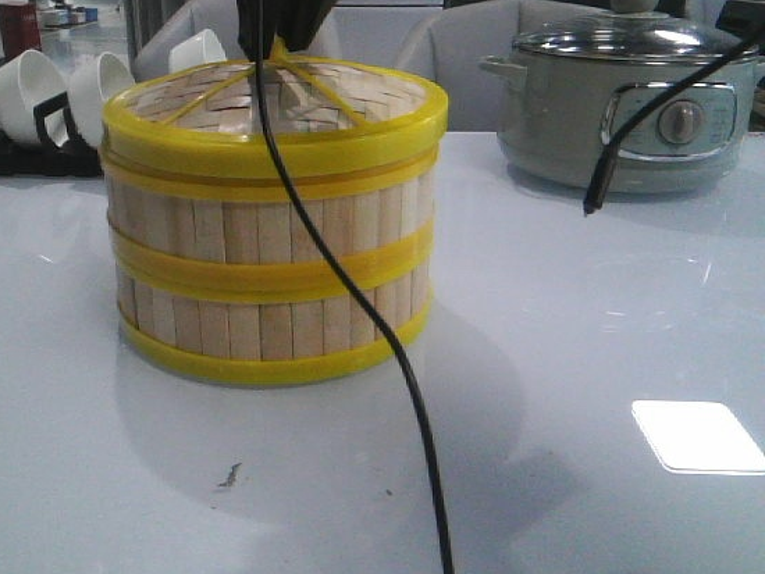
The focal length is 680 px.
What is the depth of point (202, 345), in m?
0.40
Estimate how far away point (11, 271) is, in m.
0.56
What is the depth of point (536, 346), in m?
0.45
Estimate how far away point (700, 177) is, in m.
0.66
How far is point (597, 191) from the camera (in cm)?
26.2
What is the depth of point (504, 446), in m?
0.36
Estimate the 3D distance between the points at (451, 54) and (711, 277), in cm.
65.7
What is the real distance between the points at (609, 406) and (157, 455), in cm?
25.0
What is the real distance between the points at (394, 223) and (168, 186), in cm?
12.8
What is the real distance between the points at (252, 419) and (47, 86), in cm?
63.4
